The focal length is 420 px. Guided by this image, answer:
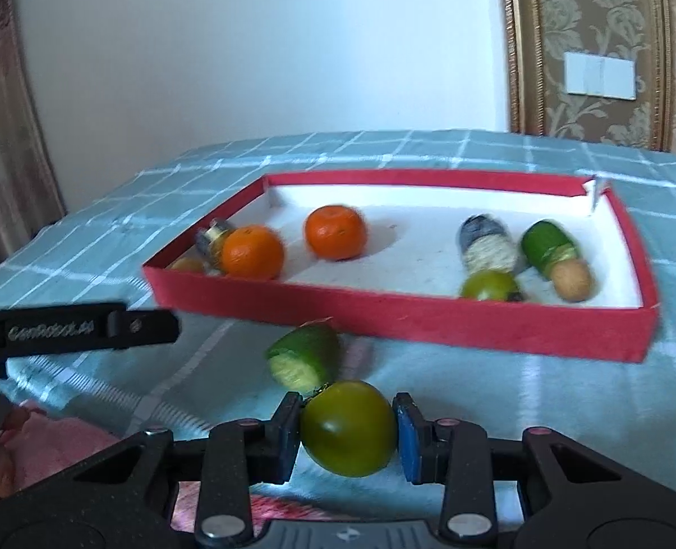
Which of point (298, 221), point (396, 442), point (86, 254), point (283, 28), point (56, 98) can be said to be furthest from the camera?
point (56, 98)

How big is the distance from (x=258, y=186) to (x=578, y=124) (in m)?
0.71

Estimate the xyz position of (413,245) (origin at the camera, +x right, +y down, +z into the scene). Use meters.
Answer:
(0.055, -0.021, 0.303)

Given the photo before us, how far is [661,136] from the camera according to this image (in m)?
0.70

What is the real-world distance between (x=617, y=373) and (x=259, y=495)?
0.570ft

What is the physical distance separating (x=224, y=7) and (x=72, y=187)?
0.67 metres

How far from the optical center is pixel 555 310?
0.558 feet

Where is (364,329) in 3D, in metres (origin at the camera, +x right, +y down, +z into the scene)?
(0.014, 0.029, 0.217)

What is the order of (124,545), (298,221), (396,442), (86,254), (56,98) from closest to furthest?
(124,545) < (396,442) < (298,221) < (86,254) < (56,98)

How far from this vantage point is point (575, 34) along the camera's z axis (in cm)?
64.1

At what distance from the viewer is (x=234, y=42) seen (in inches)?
32.35

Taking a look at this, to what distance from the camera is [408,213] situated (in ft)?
1.14

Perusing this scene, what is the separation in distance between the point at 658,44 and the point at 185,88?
1.08m

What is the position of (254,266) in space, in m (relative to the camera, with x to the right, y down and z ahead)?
(-0.054, -0.005, 0.269)

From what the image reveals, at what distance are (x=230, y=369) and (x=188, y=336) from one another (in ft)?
0.16

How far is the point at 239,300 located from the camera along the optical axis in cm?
24.1

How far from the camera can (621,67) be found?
64.9 centimetres

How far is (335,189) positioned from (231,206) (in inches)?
3.79

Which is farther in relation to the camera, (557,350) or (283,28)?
(283,28)

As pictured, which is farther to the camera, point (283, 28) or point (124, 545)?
point (283, 28)

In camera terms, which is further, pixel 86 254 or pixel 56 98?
pixel 56 98

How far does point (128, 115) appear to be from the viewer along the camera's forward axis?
926 mm

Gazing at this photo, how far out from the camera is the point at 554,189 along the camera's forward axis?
0.31m
